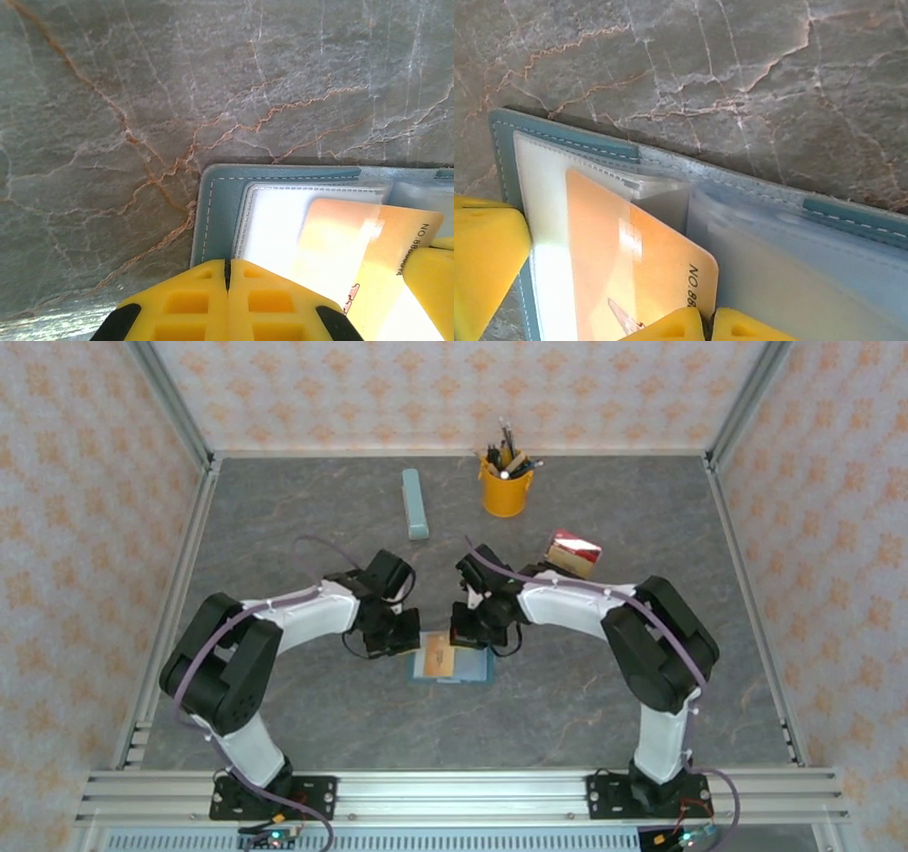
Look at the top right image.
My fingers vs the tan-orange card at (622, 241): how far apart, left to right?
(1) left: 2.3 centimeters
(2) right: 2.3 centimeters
(1)
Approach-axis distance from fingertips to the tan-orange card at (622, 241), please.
1.9 centimeters.
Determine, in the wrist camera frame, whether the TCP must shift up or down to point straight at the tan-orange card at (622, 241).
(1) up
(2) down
(1)
